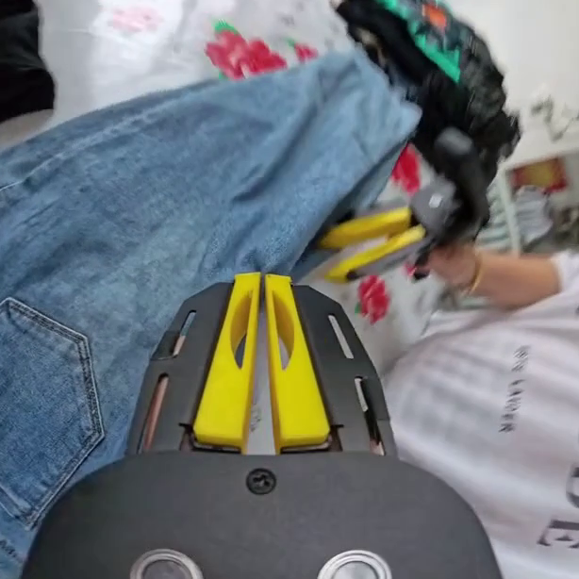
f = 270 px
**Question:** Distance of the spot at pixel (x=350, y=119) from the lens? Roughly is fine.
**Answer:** 36 cm

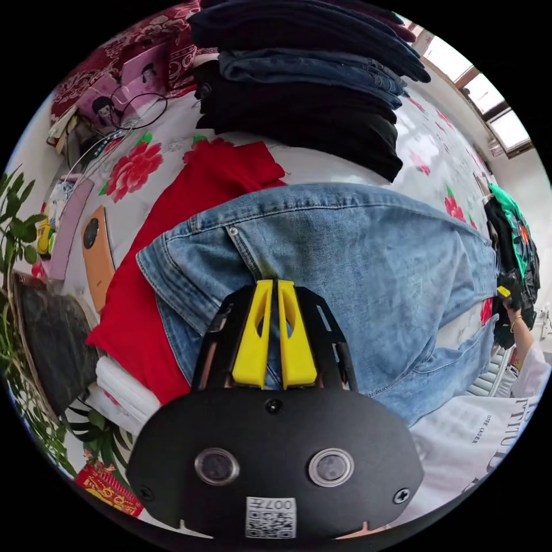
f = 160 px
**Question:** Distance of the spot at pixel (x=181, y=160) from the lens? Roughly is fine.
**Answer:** 19 cm

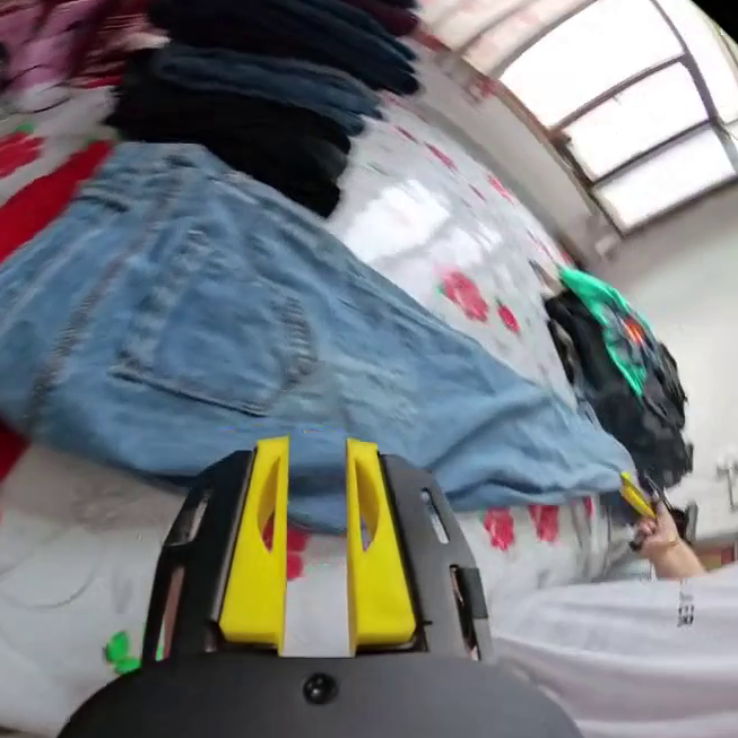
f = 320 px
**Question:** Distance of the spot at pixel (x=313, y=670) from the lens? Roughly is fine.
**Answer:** 4 cm

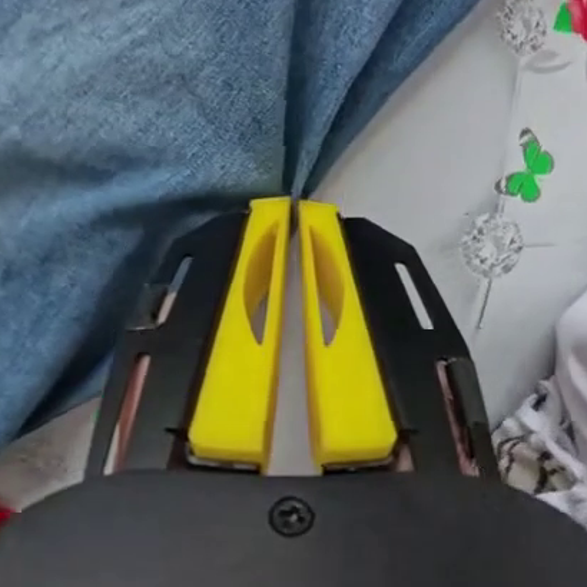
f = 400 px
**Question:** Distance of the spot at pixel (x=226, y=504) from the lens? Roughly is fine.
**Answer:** 5 cm

